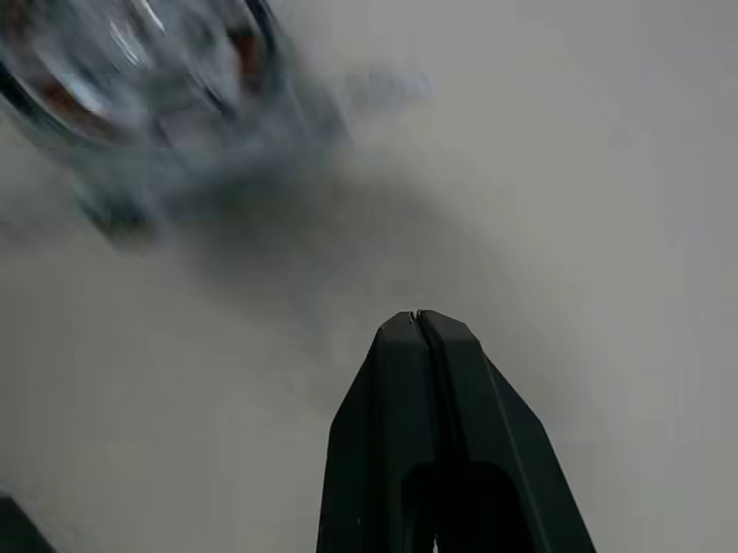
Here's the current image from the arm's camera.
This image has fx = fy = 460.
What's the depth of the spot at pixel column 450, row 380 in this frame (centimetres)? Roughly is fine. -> 7 centimetres from the camera.
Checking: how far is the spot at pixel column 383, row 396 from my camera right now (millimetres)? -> Around 66 millimetres.
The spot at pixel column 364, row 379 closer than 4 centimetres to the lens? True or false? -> false
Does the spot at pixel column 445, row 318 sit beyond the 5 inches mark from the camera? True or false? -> false
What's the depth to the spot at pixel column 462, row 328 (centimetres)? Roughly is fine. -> Estimated at 8 centimetres.
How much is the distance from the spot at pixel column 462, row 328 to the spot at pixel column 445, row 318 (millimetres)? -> ~6 millimetres
